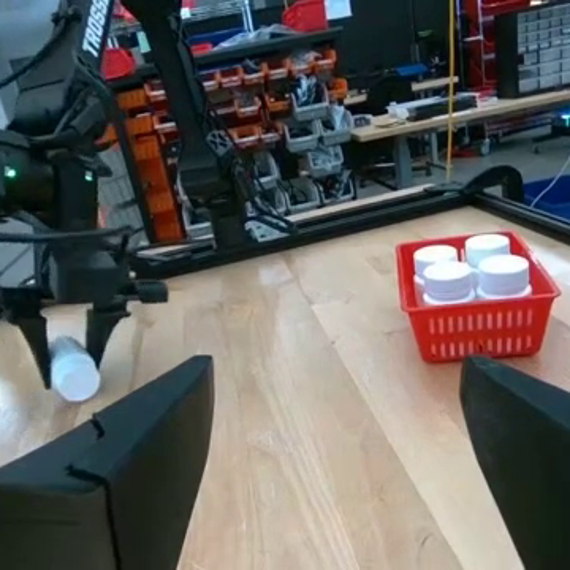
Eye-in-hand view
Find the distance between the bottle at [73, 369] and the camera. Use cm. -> approximately 45.6 cm
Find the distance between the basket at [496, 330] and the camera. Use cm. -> approximately 39.1 cm
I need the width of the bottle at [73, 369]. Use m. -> approximately 0.040 m
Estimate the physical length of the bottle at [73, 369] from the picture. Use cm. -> approximately 5.9 cm
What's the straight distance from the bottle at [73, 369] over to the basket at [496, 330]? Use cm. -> approximately 36.0 cm
